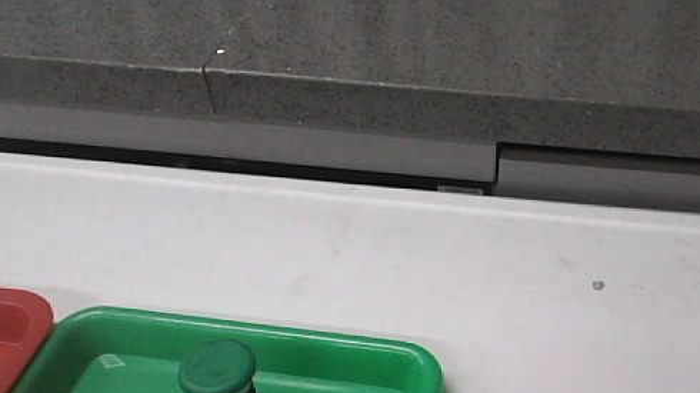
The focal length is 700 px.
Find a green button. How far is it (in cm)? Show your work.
Location: (215, 375)
Opposite edges: (179, 372), (253, 372)
Apparent size = 253 − 179 = 74 px
Real size ≈ 3.7 cm
Depth = focal length × real size / apparent size = 700 × 3.7 / 74 = 35.0 cm
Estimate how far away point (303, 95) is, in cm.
53.3
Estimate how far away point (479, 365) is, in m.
0.46
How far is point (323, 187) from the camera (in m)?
0.59
